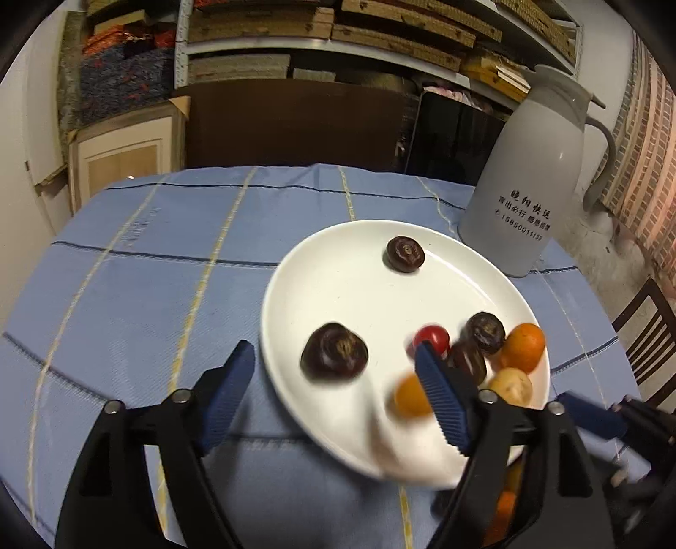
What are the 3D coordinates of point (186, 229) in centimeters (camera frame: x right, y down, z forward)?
(-18.0, -5.9, 27.7)

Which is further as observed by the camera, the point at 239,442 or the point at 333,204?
the point at 333,204

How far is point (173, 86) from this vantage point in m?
0.668

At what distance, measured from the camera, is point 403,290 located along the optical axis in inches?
9.82

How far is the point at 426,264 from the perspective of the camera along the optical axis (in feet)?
0.906

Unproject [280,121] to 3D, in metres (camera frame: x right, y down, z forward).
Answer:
(-0.196, -0.574, 0.818)

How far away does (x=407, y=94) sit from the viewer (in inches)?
32.58

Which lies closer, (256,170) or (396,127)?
(256,170)

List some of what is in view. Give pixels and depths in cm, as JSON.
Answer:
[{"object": "tall white jug", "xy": [532, 177], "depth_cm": 22.6}, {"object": "dark round fruit", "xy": [333, 360], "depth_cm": 16.1}, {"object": "white plate", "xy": [279, 290], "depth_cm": 19.1}, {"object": "blue checked cloth", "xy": [148, 275], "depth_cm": 21.9}, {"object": "blurred orange fruit", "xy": [410, 396], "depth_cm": 14.0}]

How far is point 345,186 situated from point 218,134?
71.3 cm

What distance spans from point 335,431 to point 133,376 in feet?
0.519

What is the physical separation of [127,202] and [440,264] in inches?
18.18

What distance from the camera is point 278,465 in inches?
5.12

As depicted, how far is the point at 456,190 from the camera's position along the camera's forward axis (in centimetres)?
47.2

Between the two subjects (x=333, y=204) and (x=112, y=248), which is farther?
(x=333, y=204)

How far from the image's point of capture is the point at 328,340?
0.168m

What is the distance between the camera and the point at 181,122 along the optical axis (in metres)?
0.699

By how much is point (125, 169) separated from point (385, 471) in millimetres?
1182
